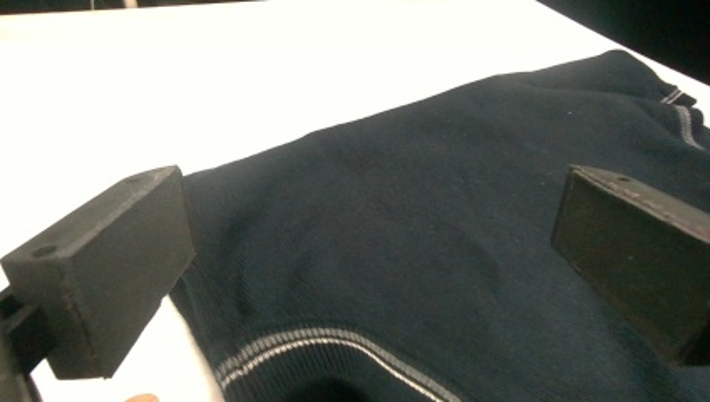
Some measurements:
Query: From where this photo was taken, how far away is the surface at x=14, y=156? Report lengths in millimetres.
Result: About 199 mm
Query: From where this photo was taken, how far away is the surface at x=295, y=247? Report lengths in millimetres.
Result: About 183 mm
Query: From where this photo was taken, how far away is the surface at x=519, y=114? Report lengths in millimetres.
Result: About 309 mm
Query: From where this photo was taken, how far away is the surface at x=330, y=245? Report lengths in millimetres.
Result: About 188 mm
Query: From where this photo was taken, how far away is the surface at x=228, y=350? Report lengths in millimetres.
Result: About 138 mm
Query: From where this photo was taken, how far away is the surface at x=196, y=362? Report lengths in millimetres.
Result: About 146 mm
